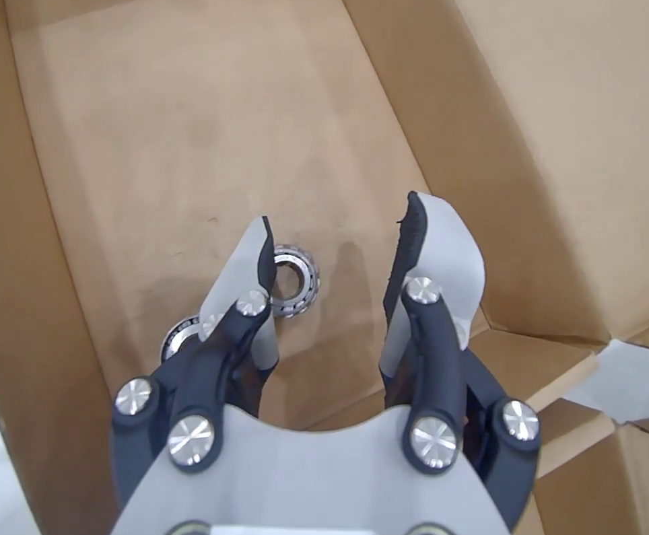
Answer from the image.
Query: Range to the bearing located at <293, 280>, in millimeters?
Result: Looks like 167 mm.
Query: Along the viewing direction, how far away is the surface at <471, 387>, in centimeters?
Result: 7.7 cm.
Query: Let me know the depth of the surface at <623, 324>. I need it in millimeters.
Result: Estimated at 121 mm.
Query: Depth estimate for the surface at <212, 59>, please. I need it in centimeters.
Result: Somewhere near 16.5 cm.
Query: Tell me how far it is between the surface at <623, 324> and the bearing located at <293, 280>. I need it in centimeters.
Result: Best guess: 14.2 cm.
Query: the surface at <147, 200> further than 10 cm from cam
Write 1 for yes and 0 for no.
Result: 1
